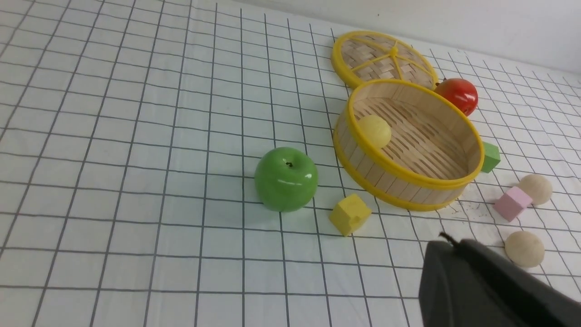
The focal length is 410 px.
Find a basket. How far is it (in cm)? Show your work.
Location: (408, 179)
Endpoints: (346, 107), (468, 183)
Span in the image = sqrt((468 - 346)^2 + (183 - 107)^2) = 144 px
Physical span: about 20.1 cm
Depth = focal length * physical span / span in the image = 410 * 20.1 / 144 = 57.2 cm
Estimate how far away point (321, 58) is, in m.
0.787
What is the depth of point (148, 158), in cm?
52.6
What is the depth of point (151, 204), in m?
0.484
